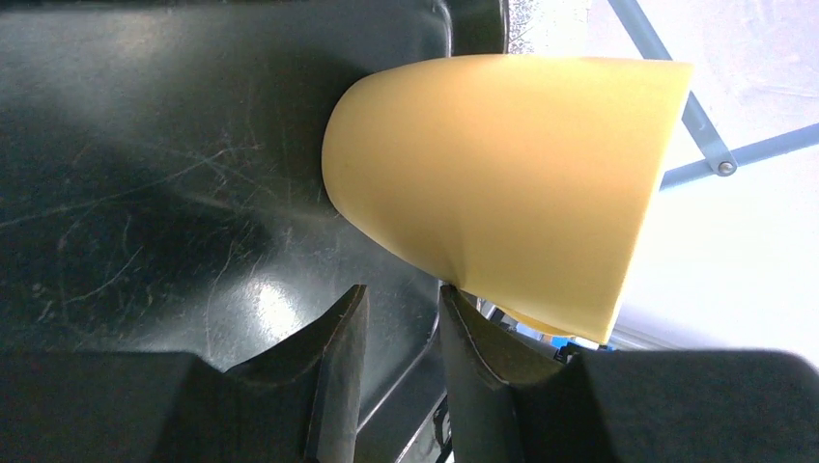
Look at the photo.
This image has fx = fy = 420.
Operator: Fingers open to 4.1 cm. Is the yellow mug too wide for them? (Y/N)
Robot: Y
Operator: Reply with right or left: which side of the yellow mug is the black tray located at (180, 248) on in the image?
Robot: left
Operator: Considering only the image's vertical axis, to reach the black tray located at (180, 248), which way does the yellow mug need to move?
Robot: down
